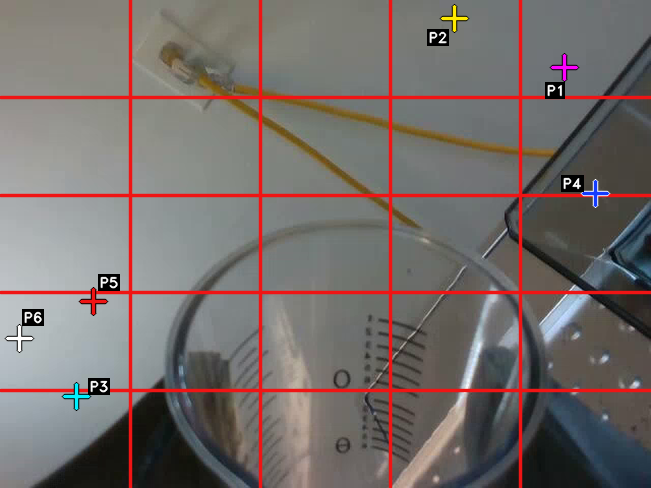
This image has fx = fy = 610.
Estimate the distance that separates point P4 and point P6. 876 millimeters
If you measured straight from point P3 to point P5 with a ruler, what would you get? 164 millimeters
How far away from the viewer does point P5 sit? 908 millimeters
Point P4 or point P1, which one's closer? point P4
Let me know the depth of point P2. 877 millimeters
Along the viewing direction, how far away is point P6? 898 millimeters
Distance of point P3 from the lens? 959 millimeters
